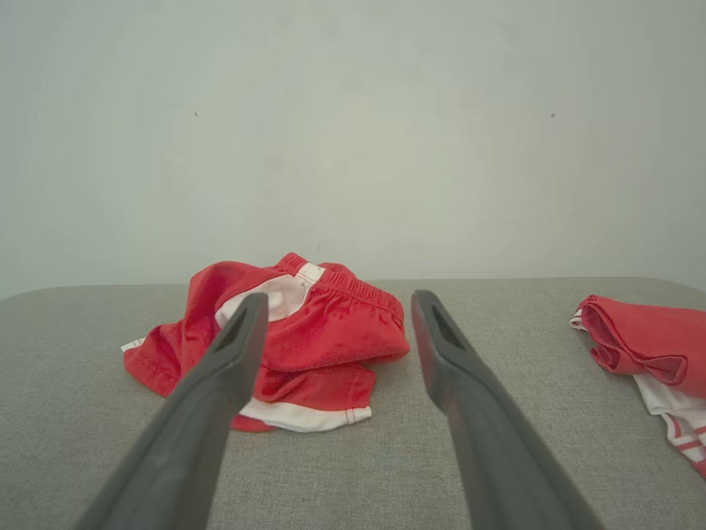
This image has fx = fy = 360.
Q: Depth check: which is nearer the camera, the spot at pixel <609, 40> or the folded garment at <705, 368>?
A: The folded garment at <705, 368>
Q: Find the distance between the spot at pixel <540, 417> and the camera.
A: 252 mm
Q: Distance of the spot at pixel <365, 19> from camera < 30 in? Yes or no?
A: Yes
